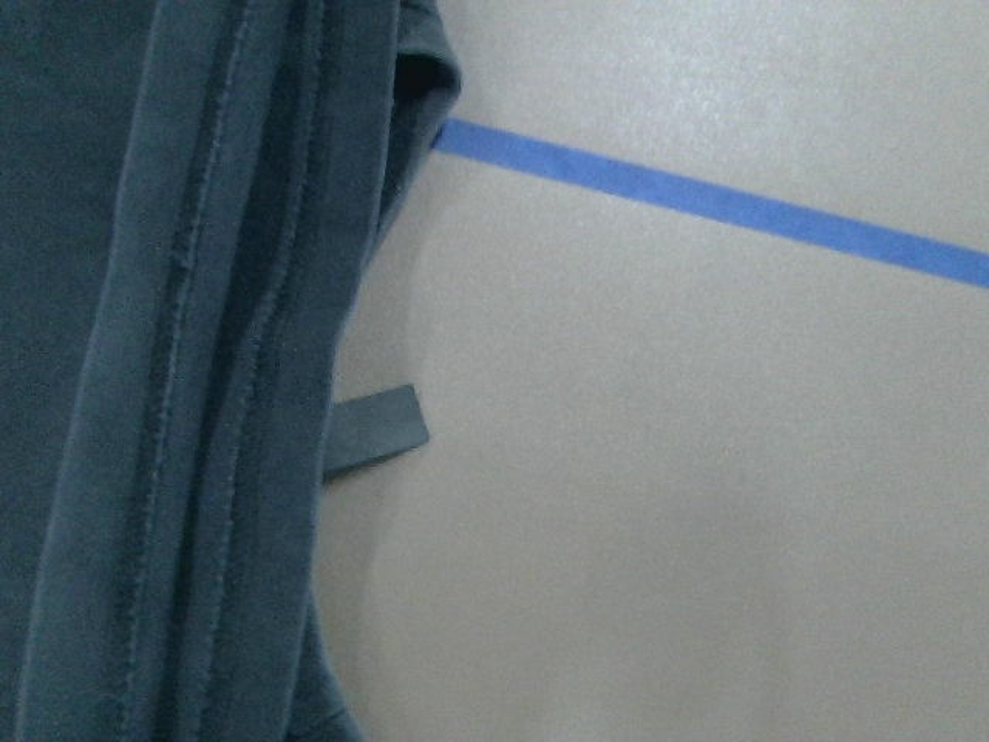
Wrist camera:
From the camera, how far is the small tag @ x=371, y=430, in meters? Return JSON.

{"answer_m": 0.183}

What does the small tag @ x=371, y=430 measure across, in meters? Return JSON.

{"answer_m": 0.017}

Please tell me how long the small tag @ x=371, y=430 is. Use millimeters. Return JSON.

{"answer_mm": 26}

